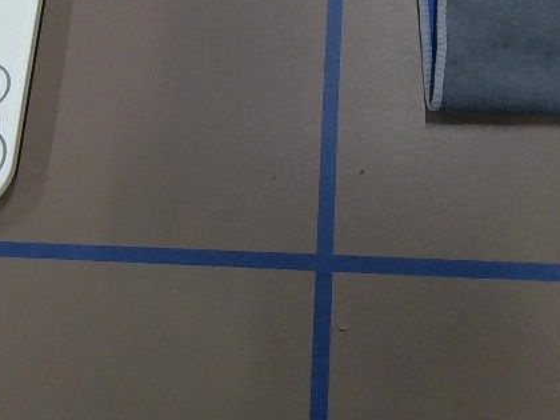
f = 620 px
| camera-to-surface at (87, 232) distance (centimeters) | 39 |
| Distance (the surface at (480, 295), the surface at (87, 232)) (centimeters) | 24 |
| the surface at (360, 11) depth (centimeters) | 41 |
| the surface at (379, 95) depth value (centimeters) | 39 |
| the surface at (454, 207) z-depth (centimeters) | 37 |
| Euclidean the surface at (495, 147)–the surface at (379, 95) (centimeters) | 8 |
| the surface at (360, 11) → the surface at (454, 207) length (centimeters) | 14 |
